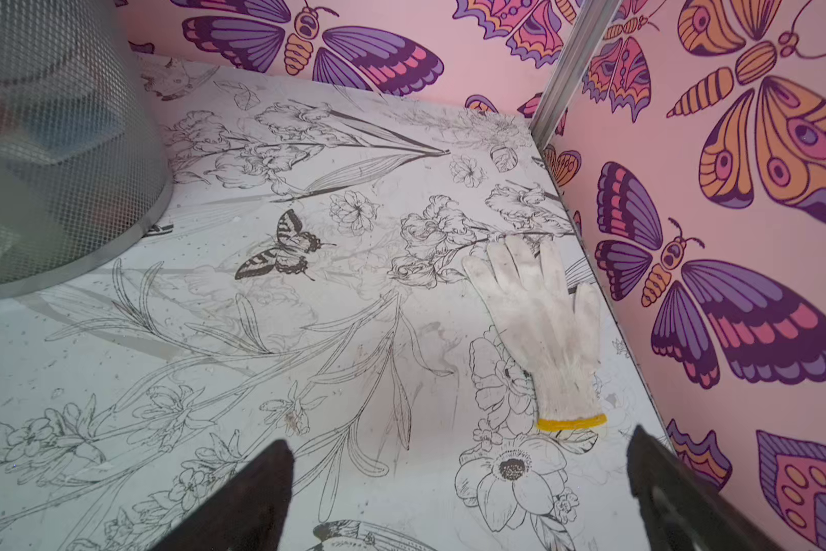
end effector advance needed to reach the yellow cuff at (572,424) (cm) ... 15.7
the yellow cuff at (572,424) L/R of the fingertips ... right
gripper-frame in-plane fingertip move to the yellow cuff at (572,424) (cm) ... 9.8 to the right, 17.2 down
